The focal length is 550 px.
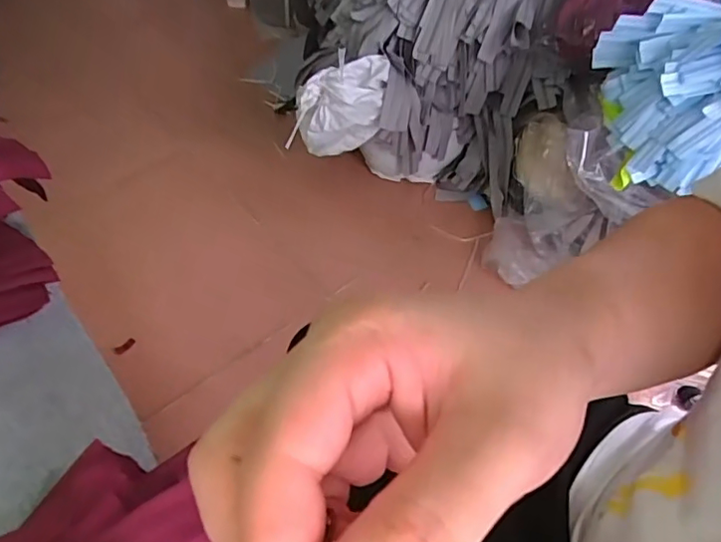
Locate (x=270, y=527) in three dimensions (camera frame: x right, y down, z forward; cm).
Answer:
(-2.1, 5.9, 12.6)

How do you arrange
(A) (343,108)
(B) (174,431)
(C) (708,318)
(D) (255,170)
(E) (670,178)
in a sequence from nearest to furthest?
(C) (708,318) → (E) (670,178) → (B) (174,431) → (A) (343,108) → (D) (255,170)

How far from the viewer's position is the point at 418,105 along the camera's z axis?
3.690ft

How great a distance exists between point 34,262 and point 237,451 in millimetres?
225

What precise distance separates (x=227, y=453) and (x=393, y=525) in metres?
0.05

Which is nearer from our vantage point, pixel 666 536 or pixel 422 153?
pixel 666 536

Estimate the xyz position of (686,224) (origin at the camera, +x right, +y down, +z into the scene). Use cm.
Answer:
(17.5, -2.5, 29.7)

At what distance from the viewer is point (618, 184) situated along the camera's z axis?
833 millimetres

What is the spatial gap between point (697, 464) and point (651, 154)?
0.63 m

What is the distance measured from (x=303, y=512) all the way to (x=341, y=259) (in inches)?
46.84

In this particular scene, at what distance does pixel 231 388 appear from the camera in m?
1.01

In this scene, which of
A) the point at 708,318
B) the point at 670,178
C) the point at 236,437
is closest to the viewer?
the point at 236,437

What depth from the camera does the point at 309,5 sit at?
134.2 centimetres

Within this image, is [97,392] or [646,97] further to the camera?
[646,97]

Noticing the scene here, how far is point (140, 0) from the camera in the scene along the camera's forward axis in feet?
5.26

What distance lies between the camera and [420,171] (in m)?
1.26

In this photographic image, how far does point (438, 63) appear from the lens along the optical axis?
111.2 centimetres

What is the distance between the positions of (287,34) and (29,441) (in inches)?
55.92

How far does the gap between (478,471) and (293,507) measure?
4.5 centimetres

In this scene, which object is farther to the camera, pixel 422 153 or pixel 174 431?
pixel 422 153

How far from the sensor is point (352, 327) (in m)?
0.15

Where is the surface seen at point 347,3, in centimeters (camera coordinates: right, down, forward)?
(-2.7, -54.0, 111.8)

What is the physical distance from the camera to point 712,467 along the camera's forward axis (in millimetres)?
284
